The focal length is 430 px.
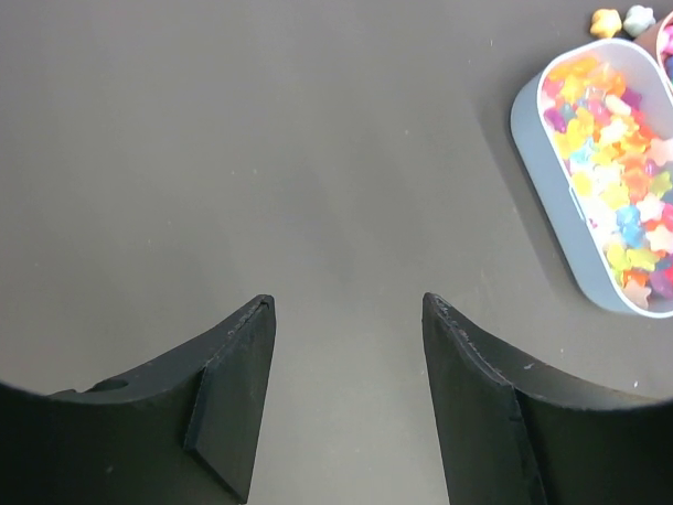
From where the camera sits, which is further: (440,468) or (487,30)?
(487,30)

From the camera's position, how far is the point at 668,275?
305mm

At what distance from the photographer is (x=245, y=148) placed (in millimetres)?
291

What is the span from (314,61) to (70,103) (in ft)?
0.536

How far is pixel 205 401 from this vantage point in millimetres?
81

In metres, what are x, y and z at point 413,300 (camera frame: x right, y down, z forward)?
(0.054, 0.033, 0.300)

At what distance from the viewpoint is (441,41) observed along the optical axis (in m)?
0.316

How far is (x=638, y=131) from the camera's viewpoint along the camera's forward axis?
0.311 metres

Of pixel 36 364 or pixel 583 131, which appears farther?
pixel 583 131

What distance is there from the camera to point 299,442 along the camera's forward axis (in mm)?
283

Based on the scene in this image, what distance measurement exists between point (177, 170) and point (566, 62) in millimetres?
276

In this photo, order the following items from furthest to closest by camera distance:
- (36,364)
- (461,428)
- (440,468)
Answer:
(440,468)
(36,364)
(461,428)

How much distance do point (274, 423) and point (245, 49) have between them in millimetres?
254

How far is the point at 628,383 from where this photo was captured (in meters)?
0.319

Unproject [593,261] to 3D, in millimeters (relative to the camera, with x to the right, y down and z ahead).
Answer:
(173, 6, 285)

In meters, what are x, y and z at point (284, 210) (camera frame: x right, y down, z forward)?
(-0.035, -0.029, 0.292)

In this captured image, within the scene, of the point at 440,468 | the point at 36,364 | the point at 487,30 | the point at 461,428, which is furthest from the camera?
the point at 487,30

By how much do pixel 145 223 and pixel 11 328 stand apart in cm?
10.1

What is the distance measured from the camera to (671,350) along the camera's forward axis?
1.067 feet

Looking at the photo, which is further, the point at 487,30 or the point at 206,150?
the point at 487,30

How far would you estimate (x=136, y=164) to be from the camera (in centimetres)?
28.1

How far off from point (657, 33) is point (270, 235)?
12.33 inches

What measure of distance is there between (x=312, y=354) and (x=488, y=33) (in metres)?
0.271
